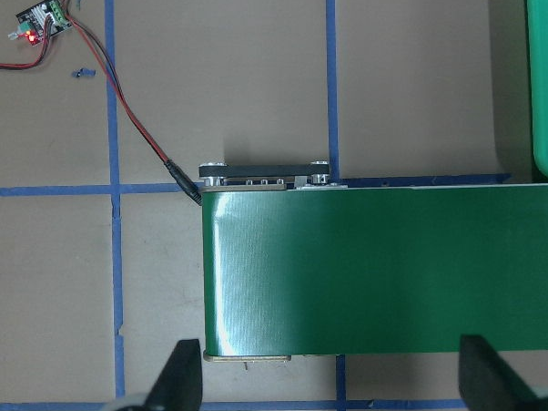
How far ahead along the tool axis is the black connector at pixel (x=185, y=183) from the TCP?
about 29.7 centimeters

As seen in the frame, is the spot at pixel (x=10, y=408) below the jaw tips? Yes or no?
yes

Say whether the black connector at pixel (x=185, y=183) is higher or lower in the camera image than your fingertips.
higher

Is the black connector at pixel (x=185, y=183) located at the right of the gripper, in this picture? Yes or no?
no

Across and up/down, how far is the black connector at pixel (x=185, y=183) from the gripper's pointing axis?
left 13.1 centimeters, up 3.6 centimeters

